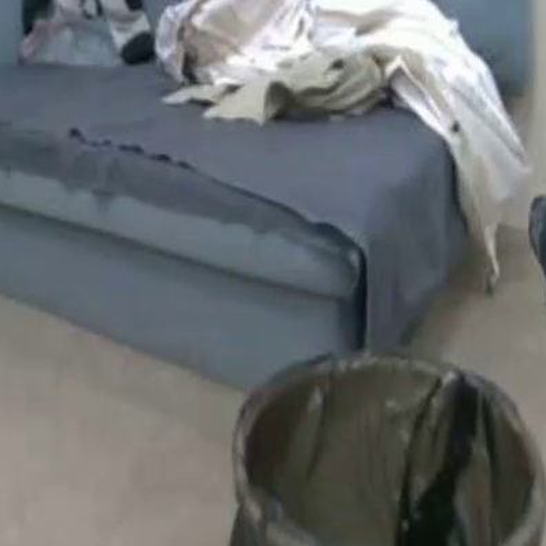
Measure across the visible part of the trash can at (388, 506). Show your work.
Actual span ≈ 22.9 cm
Endpoints: (237, 505), (544, 508)
Span in pixels = √((544 - 237)² + (508 - 505)²) = 307 px
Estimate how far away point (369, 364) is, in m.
0.680
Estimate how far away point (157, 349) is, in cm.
125.8
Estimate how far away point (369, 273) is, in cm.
92.0
